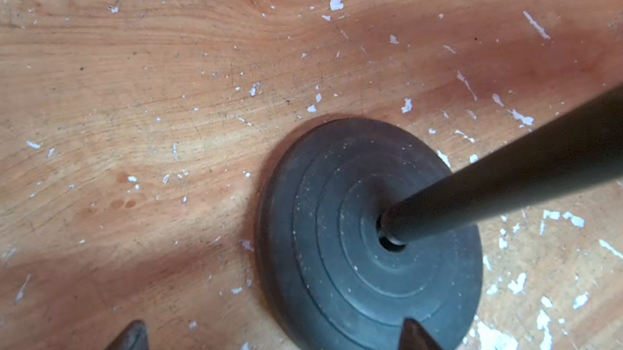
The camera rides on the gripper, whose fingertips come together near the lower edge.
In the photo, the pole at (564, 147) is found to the right of the gripper.
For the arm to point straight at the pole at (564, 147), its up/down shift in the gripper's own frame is 0.059m up.
